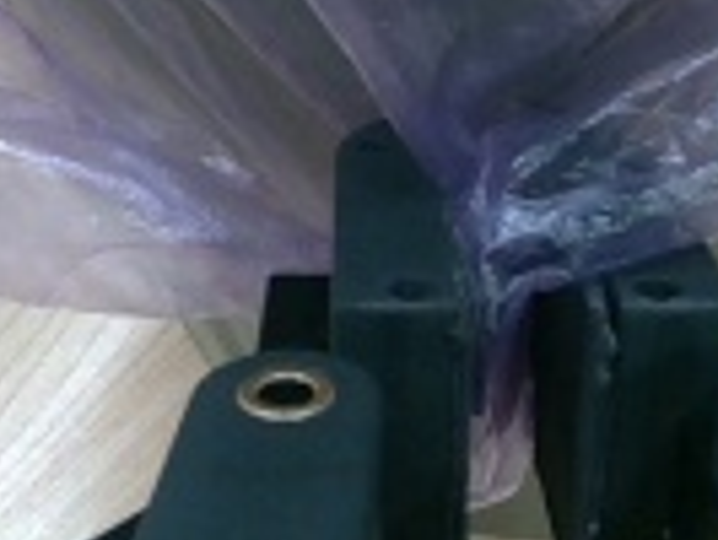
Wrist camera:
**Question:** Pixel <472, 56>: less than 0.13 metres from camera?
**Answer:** Yes.

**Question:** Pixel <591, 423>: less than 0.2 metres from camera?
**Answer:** Yes.

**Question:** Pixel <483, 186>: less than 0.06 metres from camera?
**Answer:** No.

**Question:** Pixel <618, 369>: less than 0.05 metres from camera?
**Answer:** No.

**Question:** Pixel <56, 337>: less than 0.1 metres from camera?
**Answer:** No.

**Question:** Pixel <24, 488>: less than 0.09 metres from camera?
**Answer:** No.

